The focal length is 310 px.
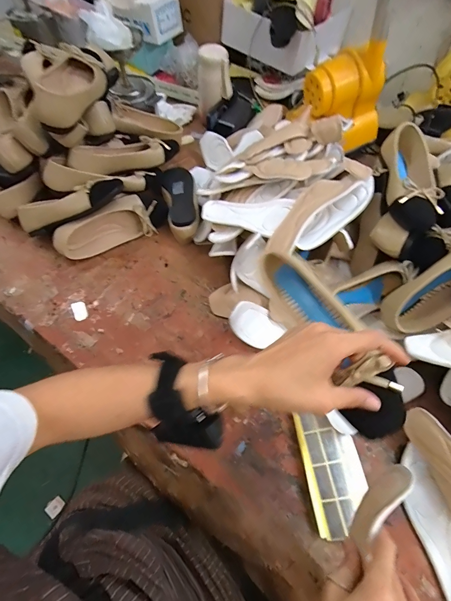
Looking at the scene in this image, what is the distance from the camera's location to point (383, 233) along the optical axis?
0.516 metres

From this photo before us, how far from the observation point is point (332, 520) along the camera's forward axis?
0.398 meters

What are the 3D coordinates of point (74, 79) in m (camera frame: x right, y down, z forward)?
(-0.291, -0.426, 0.598)

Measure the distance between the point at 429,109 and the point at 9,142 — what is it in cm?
96.9

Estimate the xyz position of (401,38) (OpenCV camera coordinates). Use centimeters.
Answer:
(47.9, -71.5, 84.8)

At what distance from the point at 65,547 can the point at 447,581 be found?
0.468 meters

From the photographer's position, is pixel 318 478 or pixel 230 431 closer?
pixel 318 478

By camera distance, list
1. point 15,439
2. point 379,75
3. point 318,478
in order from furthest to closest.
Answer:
point 379,75 > point 318,478 > point 15,439

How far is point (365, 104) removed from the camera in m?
0.737

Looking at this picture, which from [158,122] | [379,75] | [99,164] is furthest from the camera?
[158,122]

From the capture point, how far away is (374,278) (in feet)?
1.741

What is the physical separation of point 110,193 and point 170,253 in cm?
15.7

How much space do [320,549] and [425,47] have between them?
124.5 cm

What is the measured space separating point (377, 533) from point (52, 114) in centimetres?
71.9

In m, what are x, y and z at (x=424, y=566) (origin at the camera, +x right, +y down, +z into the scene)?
(0.248, 0.331, 0.386)

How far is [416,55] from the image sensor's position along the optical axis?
91.0 cm

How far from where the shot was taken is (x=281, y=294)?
436 millimetres

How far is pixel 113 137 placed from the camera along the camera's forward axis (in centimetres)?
66.7

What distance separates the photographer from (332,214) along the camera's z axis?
503mm

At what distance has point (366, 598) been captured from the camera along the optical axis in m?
0.259

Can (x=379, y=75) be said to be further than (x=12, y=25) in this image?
No

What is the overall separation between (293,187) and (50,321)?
49.4cm

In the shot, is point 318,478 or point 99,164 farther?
point 99,164
